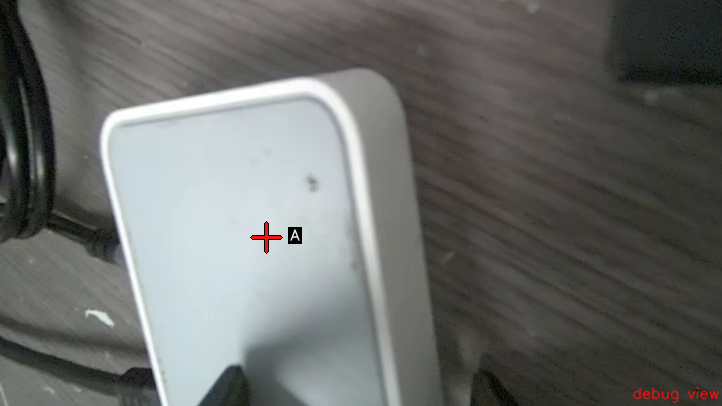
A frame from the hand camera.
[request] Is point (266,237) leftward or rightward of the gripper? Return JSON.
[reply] {"answer": "left"}
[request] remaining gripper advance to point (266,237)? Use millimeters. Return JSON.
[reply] {"answer_mm": 6}
